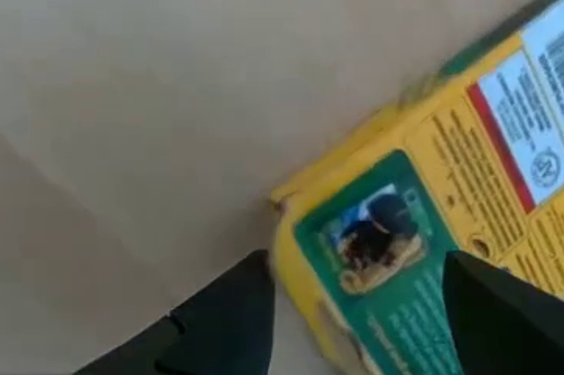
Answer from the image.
Q1. How far should the hand move laterally to line up with the crayon box near <493, 206>? Answer in centimetres.
A1. Around 3.4 cm right.

Q2. What forward distance along the gripper's axis separates the fingertips from the crayon box near <493, 206>? Answer in centimetres.
A2. Around 2.3 cm to go.

